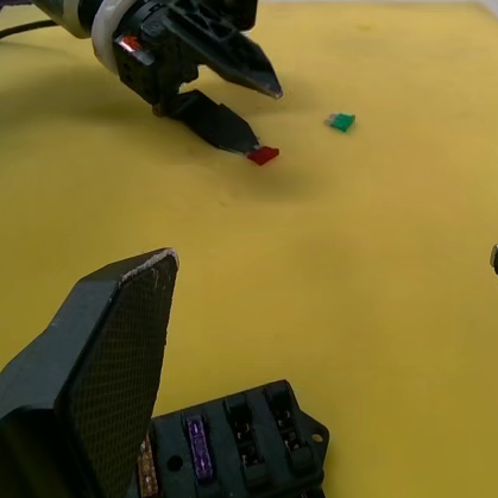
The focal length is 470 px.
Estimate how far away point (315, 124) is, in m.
0.36
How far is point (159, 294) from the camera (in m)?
0.09
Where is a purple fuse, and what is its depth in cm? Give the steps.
Location: (196, 441)
Edge pixels: (193, 416), (206, 482)
Size in the image = √((206 - 193)² + (482 - 416)²) = 67 px
Actual size ≈ 2.3 cm
Depth = focal length × actual size / size in the image = 470 × 2.3 / 67 = 16.1 cm
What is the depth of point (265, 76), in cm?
28.4
